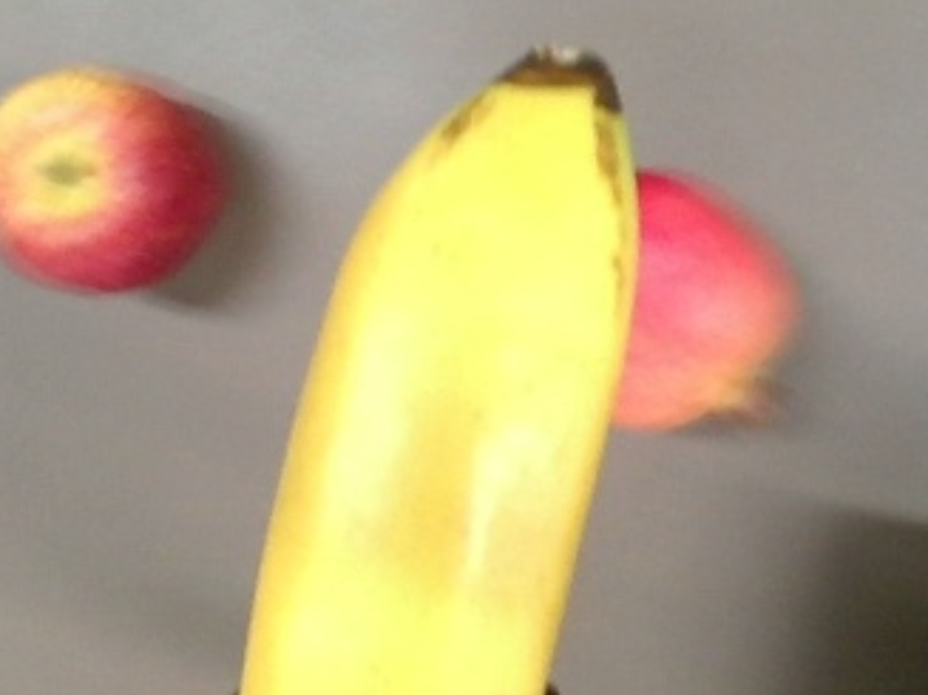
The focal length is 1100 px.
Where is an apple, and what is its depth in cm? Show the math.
Location: (97, 174)
Edges: (42, 281), (142, 80)
Span in the image = √((142 − 42)² + (281 − 80)²) = 225 px
Actual span ≈ 7.0 cm
Depth = focal length × actual span ÷ span in the image = 1100 × 7.0 ÷ 225 = 34.2 cm
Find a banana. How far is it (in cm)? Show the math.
Location: (438, 477)
Edges: (270, 516), (571, 575)
Span in the image = √((571 − 270)² + (575 − 516)²) = 307 px
Actual span ≈ 3.4 cm
Depth = focal length × actual span ÷ span in the image = 1100 × 3.4 ÷ 307 = 12.2 cm
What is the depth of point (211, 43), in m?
0.387
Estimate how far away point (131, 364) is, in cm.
40.7
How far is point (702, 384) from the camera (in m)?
0.315
